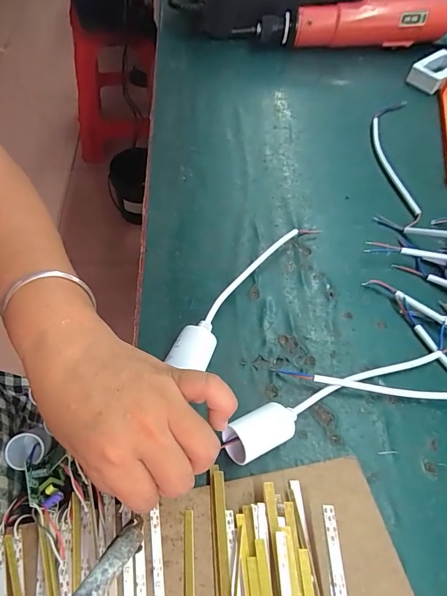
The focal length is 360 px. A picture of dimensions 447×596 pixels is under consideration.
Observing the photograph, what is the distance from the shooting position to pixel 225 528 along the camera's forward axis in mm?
206

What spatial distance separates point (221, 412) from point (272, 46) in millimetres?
543

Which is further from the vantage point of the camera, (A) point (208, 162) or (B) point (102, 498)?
(A) point (208, 162)

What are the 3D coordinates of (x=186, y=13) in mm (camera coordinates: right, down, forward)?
(-63, -359, 586)

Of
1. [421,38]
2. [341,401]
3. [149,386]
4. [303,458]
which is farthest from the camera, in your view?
[421,38]

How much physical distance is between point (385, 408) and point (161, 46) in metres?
0.544

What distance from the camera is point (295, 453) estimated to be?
0.829ft

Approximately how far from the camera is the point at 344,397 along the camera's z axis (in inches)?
11.40

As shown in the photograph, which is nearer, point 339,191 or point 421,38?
point 339,191

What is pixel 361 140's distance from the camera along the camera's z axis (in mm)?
475

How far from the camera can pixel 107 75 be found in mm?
1715

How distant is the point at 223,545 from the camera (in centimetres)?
20.0

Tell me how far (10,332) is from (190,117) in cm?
37.2

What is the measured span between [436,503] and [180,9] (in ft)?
2.136

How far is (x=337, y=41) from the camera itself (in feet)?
1.937

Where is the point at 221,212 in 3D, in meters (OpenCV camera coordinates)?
(-0.008, -0.072, 0.381)

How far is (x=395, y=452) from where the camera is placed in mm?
263

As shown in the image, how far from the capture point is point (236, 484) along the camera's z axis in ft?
0.754

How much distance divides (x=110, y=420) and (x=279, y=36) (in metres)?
0.572

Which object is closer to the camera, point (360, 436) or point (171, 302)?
point (360, 436)

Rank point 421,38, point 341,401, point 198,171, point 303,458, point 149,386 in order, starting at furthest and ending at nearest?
point 421,38
point 198,171
point 341,401
point 303,458
point 149,386

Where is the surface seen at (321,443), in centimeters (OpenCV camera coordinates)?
(6.8, 10.9, 26.0)

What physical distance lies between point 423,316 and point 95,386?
277mm
